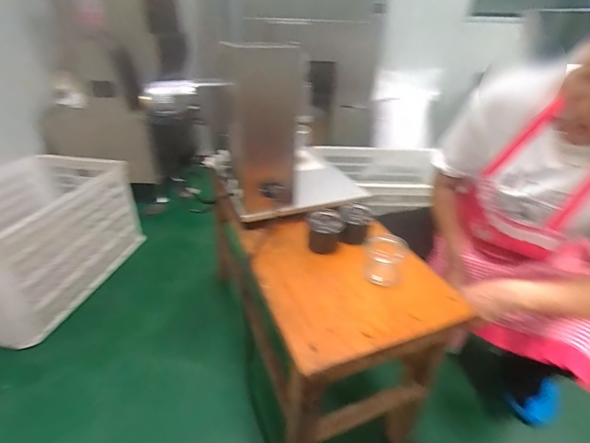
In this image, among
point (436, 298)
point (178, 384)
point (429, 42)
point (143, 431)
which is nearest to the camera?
point (436, 298)

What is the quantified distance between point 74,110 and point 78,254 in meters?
0.716

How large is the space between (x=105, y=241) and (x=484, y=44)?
216.3 cm

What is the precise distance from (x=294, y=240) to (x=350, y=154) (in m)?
0.929

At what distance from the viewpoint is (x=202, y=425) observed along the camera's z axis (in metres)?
0.728

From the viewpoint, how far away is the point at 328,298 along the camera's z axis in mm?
514

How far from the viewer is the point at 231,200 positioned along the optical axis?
2.164 feet

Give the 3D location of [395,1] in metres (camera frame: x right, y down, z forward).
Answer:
(0.478, -1.048, 1.528)

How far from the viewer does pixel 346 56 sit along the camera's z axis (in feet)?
5.217

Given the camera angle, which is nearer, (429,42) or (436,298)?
(436,298)

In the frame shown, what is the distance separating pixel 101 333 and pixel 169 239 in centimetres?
46.3

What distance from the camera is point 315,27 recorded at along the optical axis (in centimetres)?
138.9

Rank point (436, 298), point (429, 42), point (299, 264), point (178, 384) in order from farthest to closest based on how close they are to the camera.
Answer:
point (429, 42), point (178, 384), point (299, 264), point (436, 298)

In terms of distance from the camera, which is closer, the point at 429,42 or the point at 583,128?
the point at 583,128

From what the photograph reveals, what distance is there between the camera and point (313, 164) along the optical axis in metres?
0.877

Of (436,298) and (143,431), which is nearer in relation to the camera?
(436,298)

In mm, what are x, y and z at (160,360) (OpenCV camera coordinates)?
(-356, 370, 851)

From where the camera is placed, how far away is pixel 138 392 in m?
0.773

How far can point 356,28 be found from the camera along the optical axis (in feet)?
5.004

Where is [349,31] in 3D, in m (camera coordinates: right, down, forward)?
(0.258, -0.898, 1.514)

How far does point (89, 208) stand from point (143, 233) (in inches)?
10.20

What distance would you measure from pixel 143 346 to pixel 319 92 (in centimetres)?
140.0

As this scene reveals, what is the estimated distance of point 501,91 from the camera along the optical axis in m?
0.630
